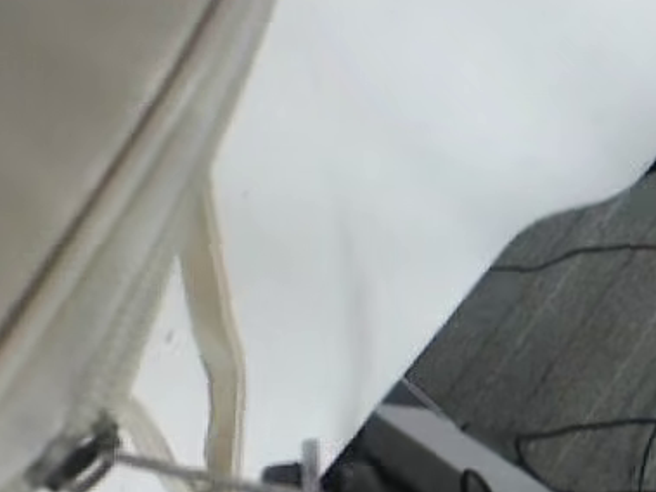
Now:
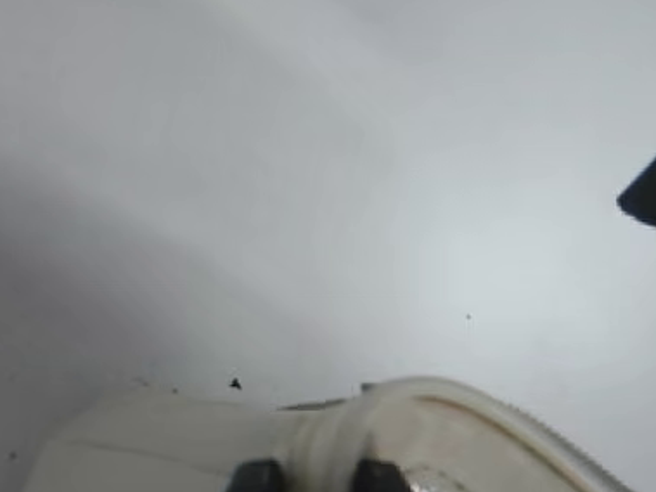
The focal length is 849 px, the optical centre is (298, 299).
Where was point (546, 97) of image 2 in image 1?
out of view
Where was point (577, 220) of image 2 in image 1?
out of view
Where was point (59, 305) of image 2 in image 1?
out of view
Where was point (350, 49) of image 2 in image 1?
out of view
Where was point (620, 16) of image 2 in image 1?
out of view
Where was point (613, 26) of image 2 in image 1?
out of view
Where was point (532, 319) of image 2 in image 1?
out of view
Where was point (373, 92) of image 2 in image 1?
out of view
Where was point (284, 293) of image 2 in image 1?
out of view
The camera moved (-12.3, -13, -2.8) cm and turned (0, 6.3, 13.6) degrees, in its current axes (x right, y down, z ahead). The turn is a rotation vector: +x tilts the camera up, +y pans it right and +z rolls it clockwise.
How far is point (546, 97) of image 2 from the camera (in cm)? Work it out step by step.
Same point in image 1: out of view, so can't triangulate
Depth by eye ≈ 33.7 cm
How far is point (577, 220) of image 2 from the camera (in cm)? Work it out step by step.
Same point in image 1: out of view, so can't triangulate
Depth by eye ≈ 33.6 cm
